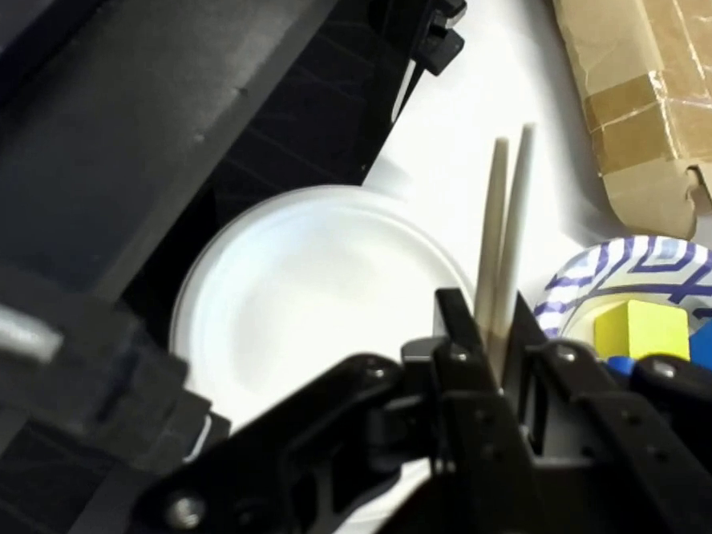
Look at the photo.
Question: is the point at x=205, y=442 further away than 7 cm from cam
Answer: Yep

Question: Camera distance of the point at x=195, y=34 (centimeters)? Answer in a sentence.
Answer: Seen from the camera, the point at x=195, y=34 lies at a depth of 15.1 cm.

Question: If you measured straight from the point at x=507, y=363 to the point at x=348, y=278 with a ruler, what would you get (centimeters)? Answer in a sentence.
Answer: Measured point to point, the point at x=507, y=363 and the point at x=348, y=278 are 14.7 cm apart.

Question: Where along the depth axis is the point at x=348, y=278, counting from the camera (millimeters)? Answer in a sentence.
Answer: The depth of the point at x=348, y=278 is 288 mm.

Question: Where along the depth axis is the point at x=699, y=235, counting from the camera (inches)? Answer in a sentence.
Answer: Seen from the camera, the point at x=699, y=235 lies at a depth of 12.8 in.

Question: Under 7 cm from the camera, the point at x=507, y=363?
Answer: Nope

